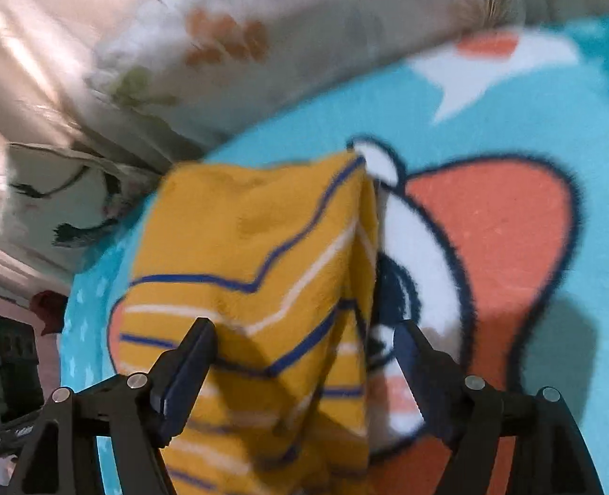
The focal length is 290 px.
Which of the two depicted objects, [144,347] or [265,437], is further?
[144,347]

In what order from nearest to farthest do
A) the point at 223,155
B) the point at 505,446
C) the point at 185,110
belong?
the point at 505,446 → the point at 185,110 → the point at 223,155

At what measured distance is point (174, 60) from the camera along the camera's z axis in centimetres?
20.4

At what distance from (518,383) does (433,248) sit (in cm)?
8.3

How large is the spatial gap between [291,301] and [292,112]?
21.2 centimetres

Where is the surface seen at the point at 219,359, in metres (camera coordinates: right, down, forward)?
(-0.040, 0.052, 0.125)

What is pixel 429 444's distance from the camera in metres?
0.10

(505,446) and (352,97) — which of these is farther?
(352,97)

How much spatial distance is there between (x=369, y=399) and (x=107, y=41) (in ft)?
1.29

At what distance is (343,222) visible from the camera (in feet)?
0.45

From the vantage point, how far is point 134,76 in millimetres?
218

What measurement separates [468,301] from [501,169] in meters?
0.08

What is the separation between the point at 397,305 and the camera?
0.14 metres

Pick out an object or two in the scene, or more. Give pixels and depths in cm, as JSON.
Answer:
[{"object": "dark bird-print cushion", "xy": [57, 197], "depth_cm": 30.8}]

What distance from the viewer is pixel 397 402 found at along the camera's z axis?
0.398 ft

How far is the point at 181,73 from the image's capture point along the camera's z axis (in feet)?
0.72

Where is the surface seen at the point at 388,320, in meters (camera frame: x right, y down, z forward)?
(0.043, 0.038, 0.142)

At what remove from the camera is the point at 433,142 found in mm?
167
